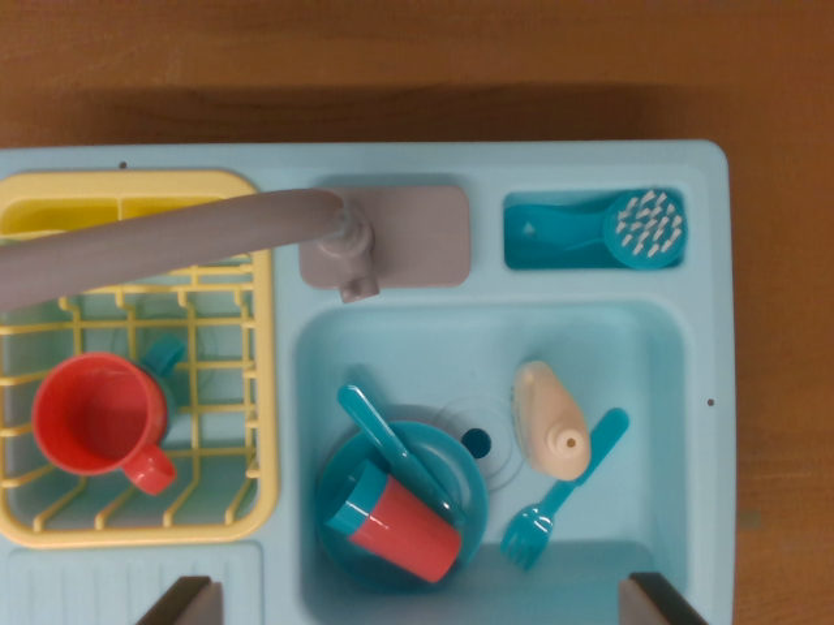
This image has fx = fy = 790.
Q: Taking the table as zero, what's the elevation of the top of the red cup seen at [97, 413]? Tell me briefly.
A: It reaches 4.8 inches.
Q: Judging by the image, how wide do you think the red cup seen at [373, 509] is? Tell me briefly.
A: About 1.4 inches, judging by the image.
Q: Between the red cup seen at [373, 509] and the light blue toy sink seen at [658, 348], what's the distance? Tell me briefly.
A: I'd say 7.1 inches.
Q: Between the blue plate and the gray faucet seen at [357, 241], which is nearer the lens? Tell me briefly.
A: The gray faucet is closer.
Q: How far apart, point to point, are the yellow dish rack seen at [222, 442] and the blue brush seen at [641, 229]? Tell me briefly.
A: Close to 10.2 inches.
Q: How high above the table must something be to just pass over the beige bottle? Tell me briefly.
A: Its top is 5.5 inches up.
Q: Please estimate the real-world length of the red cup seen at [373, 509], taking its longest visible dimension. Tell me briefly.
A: Looks like 2.8 inches.
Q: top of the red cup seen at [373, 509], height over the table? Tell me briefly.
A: It reaches 3.6 inches.
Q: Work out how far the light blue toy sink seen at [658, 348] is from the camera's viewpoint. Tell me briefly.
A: About 17.5 inches from the camera.
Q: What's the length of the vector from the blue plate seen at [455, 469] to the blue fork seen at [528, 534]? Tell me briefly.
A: Around 2.3 inches.
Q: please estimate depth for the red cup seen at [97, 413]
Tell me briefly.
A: About 16.6 inches.
